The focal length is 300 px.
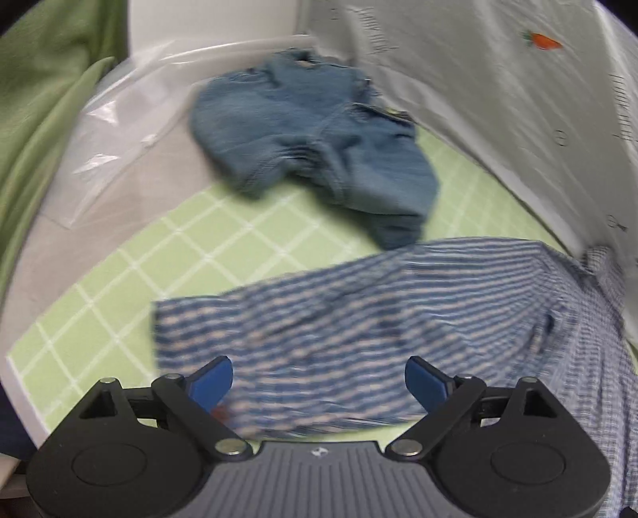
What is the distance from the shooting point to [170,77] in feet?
1.01

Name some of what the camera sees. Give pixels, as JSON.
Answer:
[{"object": "clear plastic bag", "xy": [116, 151]}]

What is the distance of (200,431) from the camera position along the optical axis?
0.06 metres

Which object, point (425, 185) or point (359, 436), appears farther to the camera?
point (425, 185)

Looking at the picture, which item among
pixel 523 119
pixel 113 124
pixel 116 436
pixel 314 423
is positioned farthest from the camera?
pixel 523 119

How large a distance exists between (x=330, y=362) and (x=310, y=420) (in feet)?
0.14

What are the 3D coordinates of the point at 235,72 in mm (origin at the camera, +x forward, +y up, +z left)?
(366, 344, 131)

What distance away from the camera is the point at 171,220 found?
0.741 feet

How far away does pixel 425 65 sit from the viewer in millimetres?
417

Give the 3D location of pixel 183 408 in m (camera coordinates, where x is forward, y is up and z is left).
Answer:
(0.073, -0.034, 0.038)

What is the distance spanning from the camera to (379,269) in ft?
0.80

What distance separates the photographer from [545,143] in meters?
0.36

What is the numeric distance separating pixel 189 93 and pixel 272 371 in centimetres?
36.4

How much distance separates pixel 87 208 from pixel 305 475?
282mm

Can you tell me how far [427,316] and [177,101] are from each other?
0.40m

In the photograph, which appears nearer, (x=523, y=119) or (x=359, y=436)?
(x=359, y=436)

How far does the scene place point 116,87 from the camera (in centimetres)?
24.2

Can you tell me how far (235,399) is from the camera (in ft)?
0.53
